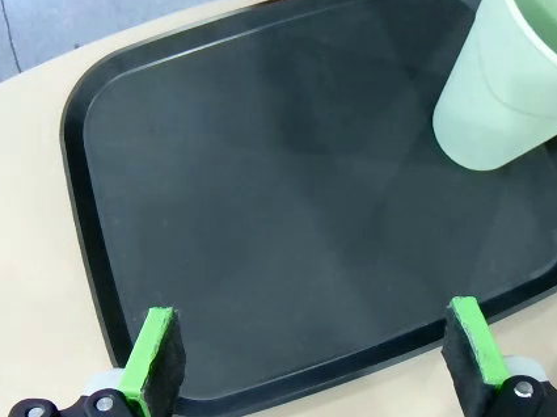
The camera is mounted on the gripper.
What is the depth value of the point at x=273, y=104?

About 0.325 metres

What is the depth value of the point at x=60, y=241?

About 0.318 metres

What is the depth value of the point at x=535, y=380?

About 0.092 metres

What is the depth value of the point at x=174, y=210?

About 0.314 metres

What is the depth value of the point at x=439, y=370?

About 0.287 metres

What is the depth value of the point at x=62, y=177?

About 0.327 metres

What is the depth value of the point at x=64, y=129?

About 0.317 metres

